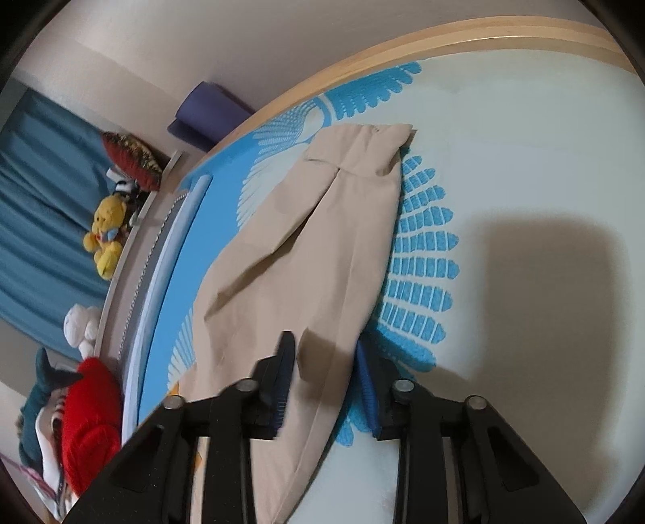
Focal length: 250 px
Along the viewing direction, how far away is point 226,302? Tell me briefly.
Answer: Point 226,302 appears at a camera distance of 7.0 inches.
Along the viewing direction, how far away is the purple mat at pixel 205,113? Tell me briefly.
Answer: The purple mat at pixel 205,113 appears at a camera distance of 27.0 inches.
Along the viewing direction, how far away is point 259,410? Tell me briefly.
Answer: Point 259,410 appears at a camera distance of 2.8 inches.
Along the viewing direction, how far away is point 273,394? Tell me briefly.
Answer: Point 273,394 appears at a camera distance of 3.0 inches.
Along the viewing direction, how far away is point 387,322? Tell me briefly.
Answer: Point 387,322 appears at a camera distance of 4.7 inches.
